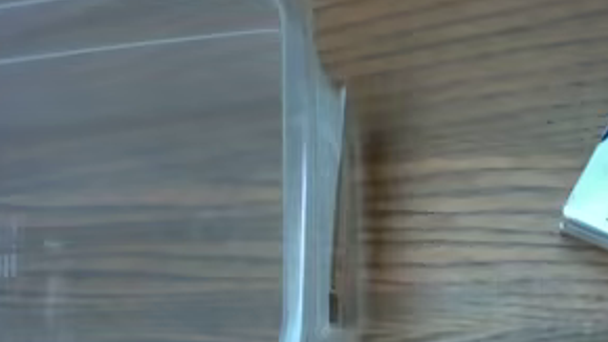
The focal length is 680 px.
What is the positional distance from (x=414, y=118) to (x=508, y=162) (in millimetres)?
46

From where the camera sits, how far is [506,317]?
261mm

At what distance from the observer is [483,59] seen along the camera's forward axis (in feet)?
0.96

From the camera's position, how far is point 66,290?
13.11 inches

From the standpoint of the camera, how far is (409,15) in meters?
0.31

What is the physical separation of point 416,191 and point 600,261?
8.1cm

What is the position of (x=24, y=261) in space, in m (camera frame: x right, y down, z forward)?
(-0.132, 0.044, 0.345)

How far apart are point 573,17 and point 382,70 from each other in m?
0.09

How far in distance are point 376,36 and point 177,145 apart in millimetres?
105

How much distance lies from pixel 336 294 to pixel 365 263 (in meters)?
0.06

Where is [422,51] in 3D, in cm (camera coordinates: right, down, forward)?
(5.3, -5.2, 30.2)

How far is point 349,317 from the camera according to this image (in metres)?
0.26

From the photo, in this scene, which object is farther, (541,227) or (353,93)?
(353,93)

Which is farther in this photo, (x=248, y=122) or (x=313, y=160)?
(x=248, y=122)

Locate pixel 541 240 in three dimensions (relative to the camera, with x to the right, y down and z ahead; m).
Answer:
(0.096, 0.027, 0.264)

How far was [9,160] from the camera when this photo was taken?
0.36m

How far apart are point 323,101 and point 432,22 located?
0.10m

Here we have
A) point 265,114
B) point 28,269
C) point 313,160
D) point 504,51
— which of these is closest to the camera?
point 313,160

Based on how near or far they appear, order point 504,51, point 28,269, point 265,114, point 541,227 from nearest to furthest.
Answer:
point 541,227 → point 504,51 → point 265,114 → point 28,269

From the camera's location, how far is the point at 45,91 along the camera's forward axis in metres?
0.32

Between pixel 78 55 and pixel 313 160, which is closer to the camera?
pixel 313 160

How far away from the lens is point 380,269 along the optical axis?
0.28 m

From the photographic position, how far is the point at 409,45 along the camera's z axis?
0.30 metres
